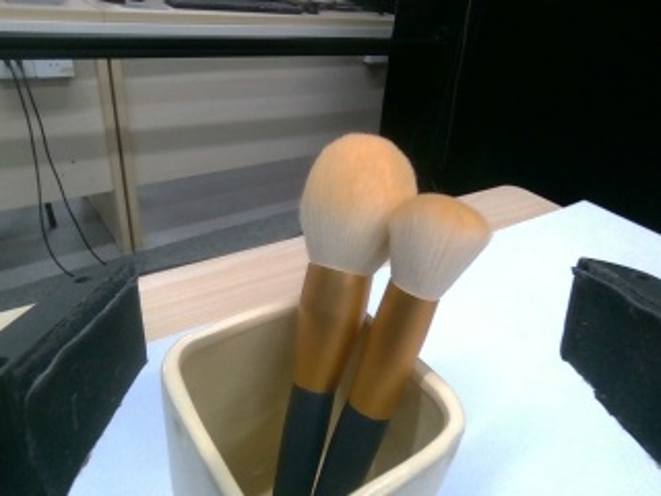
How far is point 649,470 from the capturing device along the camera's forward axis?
26.6 centimetres

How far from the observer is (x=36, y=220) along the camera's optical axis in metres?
1.55

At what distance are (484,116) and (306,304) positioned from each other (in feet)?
4.42

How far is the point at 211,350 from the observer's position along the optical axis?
0.16 meters

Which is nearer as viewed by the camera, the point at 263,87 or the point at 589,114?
the point at 589,114

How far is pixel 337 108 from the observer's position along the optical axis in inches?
67.91

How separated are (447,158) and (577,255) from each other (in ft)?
3.65

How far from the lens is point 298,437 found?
0.16 meters

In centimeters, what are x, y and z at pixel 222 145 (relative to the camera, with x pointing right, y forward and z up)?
(-36.7, 149.3, 34.4)

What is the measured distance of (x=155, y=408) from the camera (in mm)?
253

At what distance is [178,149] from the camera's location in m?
1.41

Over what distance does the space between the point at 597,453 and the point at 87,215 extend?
170.9cm

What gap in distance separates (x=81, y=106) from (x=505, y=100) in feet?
3.82

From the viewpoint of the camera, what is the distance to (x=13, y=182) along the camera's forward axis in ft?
3.73

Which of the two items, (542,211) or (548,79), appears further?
(548,79)

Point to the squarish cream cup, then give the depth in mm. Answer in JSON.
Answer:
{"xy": [203, 437], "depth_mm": 125}

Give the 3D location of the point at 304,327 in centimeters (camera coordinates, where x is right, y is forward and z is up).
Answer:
(-1.0, 16.5, -2.9)

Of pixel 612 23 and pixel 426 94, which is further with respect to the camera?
pixel 426 94
